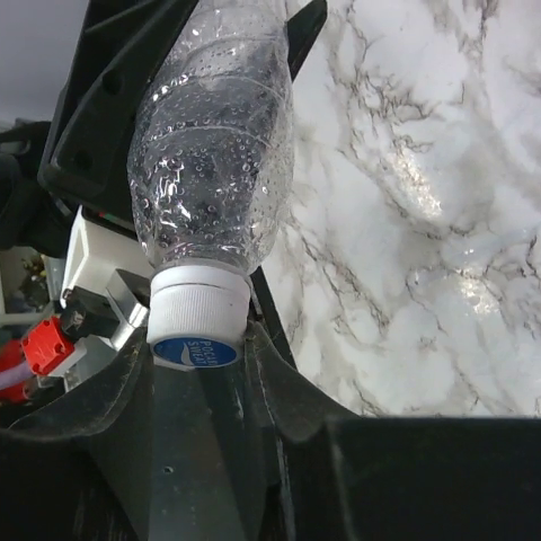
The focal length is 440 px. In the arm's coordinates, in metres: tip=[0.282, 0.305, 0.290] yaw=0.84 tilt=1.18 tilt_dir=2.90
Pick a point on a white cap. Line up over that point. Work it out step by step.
White cap: pixel (198, 301)
Spot straight below the gripper: (487, 314)
Offset right in the picture ≈ 0.017 m, ignoring height (the point only appears left of the landing spot because of the viewpoint)
Offset up in the picture ≈ 0.010 m
Picture right, in the arm's axes = (cos(yaw), sin(yaw)) = (cos(0.84), sin(0.84)) = (0.667, 0.745)
Picture up, in the arm's axes = (-sin(yaw), cos(yaw)) = (-0.745, 0.667)
Move = offset right × picture right + offset up × picture up = 0.017 × (0.667, 0.745) + 0.010 × (-0.745, 0.667) = (0.004, 0.019) m
Target = tip + move = (0.282, 0.305) + (0.004, 0.019) = (0.286, 0.324) m
Distance to move = √(0.004² + 0.019²) = 0.019 m
Lined up already (within 0.02 m)? 0.019 < 0.02, so yes
